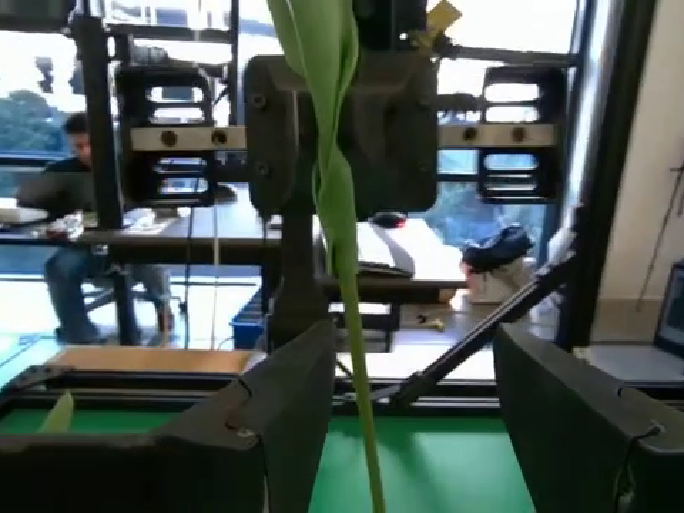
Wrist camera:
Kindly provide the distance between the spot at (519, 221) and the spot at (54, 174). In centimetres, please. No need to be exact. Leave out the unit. 298
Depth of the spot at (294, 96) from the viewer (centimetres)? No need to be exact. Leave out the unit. 17
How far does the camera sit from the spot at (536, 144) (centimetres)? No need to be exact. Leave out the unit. 19
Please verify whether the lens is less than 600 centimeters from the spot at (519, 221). yes
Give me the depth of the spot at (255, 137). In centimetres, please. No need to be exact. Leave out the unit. 18
